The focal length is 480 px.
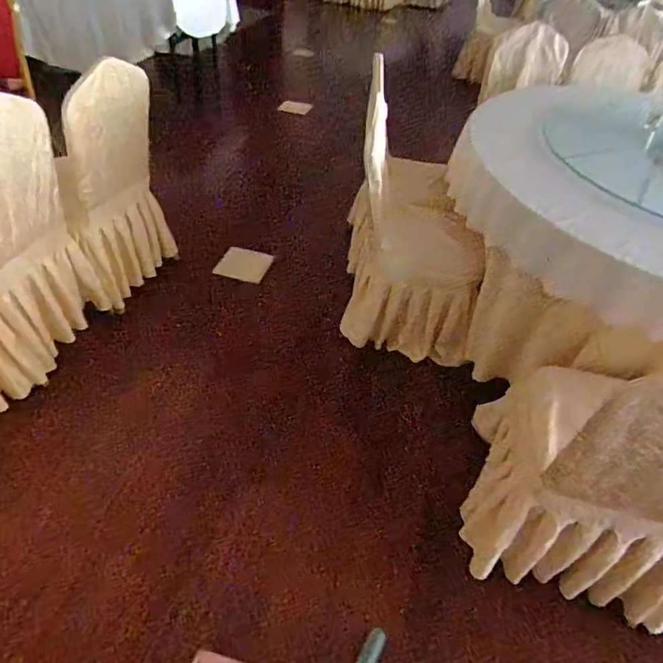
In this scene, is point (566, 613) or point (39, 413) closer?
point (566, 613)

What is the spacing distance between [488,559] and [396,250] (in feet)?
3.97

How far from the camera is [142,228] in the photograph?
220.4cm

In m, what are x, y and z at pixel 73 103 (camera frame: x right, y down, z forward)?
(-0.860, -0.762, 1.602)

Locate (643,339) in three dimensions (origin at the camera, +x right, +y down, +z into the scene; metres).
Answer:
(0.923, 0.023, 1.420)

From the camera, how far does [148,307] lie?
2283 mm

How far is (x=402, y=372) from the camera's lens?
2.13 meters

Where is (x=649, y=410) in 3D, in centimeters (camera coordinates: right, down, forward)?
(56.2, 13.9, 84.9)

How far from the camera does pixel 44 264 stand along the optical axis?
175.2cm

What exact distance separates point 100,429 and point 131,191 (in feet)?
3.35

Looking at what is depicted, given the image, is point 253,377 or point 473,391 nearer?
point 473,391

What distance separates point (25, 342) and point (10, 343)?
48 mm

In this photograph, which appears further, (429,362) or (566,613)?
(429,362)

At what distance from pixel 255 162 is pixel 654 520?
238.3cm

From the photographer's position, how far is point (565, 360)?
1725 millimetres

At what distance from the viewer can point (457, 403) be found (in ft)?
6.63

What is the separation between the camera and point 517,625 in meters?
1.45

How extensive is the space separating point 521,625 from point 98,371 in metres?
1.82

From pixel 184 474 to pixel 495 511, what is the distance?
1407mm

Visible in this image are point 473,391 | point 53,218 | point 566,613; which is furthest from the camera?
point 473,391

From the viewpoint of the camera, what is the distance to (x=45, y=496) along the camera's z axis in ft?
5.90

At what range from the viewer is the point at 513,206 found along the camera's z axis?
61.09 inches

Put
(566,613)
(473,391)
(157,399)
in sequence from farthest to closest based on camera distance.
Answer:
1. (157,399)
2. (473,391)
3. (566,613)
